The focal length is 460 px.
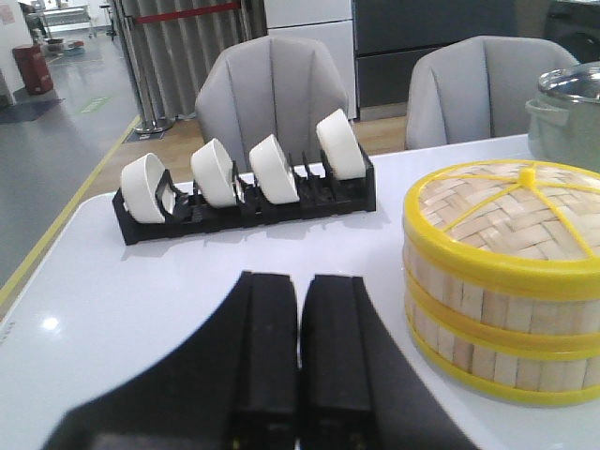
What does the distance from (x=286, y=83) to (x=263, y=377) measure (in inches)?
60.22

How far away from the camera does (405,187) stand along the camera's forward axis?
0.809m

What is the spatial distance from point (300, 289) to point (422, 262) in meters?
0.204

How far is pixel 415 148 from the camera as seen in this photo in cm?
101.9

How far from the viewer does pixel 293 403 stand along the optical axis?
7.4cm

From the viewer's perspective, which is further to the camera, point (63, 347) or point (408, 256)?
point (63, 347)

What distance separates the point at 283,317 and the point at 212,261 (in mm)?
586

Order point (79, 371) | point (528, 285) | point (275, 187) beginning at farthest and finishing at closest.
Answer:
point (275, 187)
point (79, 371)
point (528, 285)

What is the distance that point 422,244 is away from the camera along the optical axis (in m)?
0.414

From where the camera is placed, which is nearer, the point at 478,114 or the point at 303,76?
the point at 478,114

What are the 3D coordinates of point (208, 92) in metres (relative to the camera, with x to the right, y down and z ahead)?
(-0.297, -0.360, 1.485)

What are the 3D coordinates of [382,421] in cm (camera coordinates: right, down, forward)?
(1.2, 3.3, 7.0)

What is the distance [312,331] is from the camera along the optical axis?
9.2 cm

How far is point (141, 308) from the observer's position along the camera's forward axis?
1.915 ft

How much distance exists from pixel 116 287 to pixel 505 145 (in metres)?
0.761

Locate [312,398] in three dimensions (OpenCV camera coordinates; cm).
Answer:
(0.2, 3.2, 7.5)

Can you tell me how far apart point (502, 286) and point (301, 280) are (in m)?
0.287

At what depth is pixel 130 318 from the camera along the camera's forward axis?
57.0 cm

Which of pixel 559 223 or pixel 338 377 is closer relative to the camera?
pixel 338 377

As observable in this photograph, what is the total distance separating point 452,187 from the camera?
1.519ft

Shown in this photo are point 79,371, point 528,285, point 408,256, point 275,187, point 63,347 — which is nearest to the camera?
point 528,285

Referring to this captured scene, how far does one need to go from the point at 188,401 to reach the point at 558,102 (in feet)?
2.604

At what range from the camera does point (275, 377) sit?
79 millimetres
